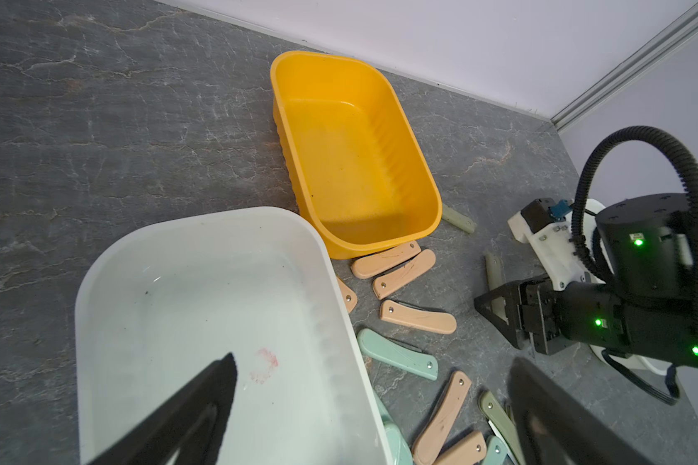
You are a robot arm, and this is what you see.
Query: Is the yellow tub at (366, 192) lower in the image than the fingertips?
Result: No
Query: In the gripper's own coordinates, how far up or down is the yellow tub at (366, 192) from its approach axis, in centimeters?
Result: down: 5
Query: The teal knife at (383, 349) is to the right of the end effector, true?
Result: Yes
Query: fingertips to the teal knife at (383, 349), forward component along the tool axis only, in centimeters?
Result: 14
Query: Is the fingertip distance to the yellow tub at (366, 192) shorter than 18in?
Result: Yes
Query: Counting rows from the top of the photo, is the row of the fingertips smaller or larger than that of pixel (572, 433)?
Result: Smaller
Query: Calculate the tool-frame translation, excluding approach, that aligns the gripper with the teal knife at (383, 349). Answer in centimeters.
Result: right: 2, down: 16
